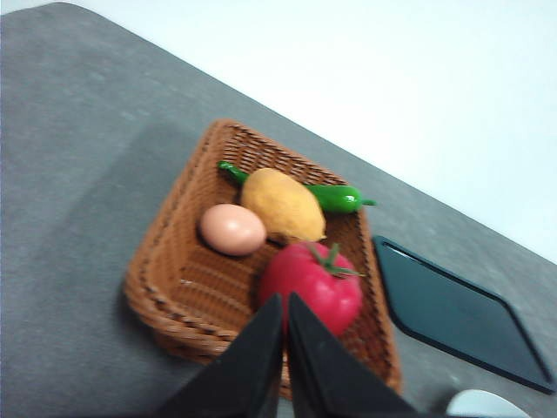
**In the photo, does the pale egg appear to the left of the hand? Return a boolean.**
True

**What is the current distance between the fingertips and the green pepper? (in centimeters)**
31.7 cm.

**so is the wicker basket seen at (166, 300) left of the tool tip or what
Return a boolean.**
True

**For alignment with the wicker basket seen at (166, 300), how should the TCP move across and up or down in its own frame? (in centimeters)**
Left 6.6 cm and down 5.2 cm.

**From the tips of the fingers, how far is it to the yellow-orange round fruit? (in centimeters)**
24.7 cm.

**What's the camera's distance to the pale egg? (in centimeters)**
33.1 cm.

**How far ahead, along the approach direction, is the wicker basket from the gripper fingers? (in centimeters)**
8.1 cm.

